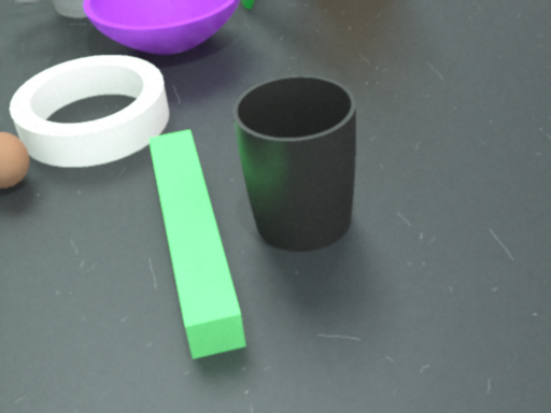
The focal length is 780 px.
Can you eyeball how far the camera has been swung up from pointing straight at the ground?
51°.
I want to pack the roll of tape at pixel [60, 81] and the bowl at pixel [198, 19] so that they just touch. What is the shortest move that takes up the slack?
1.7 cm.
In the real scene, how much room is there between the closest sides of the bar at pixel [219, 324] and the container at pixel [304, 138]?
2.0 cm.
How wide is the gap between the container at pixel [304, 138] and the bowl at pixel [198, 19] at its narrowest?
16.3 cm.
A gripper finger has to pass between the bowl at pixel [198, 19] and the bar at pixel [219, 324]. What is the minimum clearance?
11.2 cm.
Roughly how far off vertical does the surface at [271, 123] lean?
2°.
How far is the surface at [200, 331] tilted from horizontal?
90°.
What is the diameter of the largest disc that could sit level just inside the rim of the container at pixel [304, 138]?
5.7 cm.
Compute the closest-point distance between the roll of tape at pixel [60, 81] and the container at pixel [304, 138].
10.2 cm.
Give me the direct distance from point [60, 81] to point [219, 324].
26.7 cm.
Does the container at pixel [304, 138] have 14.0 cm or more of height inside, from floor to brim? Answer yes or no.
No.
